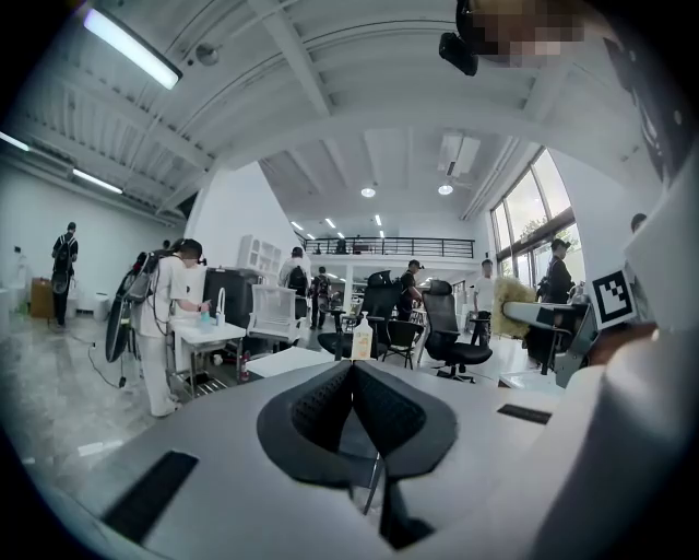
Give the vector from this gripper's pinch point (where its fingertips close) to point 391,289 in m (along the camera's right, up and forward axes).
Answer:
(0.378, -0.053, 1.404)

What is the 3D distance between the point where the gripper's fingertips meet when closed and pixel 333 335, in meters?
1.488

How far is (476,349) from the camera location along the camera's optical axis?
1232 millimetres

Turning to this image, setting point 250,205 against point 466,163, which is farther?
point 466,163

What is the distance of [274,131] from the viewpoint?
1.269 m

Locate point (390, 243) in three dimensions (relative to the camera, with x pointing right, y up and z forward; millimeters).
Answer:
(1611, 1391, 6441)

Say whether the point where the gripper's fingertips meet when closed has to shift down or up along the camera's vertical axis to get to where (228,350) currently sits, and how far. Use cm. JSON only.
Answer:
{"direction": "down", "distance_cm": 58.6}

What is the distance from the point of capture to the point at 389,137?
373.2 cm

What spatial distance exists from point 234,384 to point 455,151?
6.239 metres

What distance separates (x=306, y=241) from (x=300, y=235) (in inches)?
14.22

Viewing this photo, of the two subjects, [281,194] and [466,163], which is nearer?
[466,163]

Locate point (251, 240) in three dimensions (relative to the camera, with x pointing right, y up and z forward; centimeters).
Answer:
(-191.5, 73.6, 288.5)

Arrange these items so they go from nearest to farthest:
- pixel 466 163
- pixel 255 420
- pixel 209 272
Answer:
1. pixel 255 420
2. pixel 209 272
3. pixel 466 163

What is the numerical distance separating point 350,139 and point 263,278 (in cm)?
462.1

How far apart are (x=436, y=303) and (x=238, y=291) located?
2127 mm

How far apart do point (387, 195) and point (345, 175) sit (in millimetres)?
1729

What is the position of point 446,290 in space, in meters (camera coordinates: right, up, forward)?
(1.071, -0.140, 1.689)

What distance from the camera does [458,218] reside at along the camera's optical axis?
5680mm

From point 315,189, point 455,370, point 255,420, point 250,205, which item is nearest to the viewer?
point 255,420

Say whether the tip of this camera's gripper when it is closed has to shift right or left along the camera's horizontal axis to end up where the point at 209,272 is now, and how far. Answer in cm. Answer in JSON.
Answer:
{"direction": "left", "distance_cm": 162.4}

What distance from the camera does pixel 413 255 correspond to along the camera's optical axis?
6030mm

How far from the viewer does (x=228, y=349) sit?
3.906 ft

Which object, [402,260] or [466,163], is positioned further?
[402,260]

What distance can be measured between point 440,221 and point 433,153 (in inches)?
106.20

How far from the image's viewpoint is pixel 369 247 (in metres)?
6.678

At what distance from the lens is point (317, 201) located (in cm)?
630.7

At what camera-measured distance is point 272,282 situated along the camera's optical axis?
3557 mm
